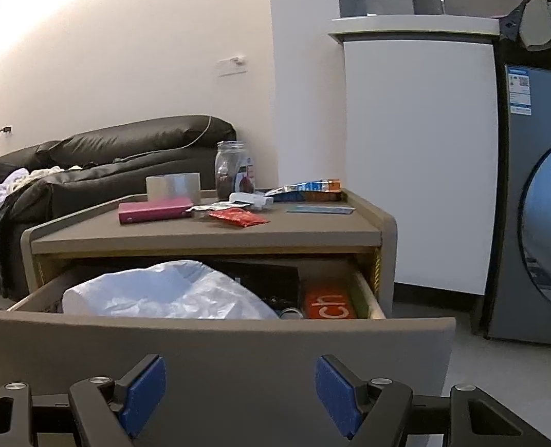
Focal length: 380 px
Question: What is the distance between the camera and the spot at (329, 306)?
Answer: About 40.7 centimetres.

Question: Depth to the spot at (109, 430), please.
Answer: About 6.3 centimetres.

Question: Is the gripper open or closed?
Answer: The gripper is open, with its blue-padded fingers apart.

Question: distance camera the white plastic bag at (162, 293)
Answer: About 31.1 centimetres.

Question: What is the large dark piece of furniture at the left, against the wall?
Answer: A black sofa

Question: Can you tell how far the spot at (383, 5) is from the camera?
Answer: About 129.1 centimetres.

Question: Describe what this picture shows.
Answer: A robot gripper faces an open drawer in a low table with assorted items on top, with a black sofa behind it on the left and a white cabinet and a grey front-loading appliance on the right.

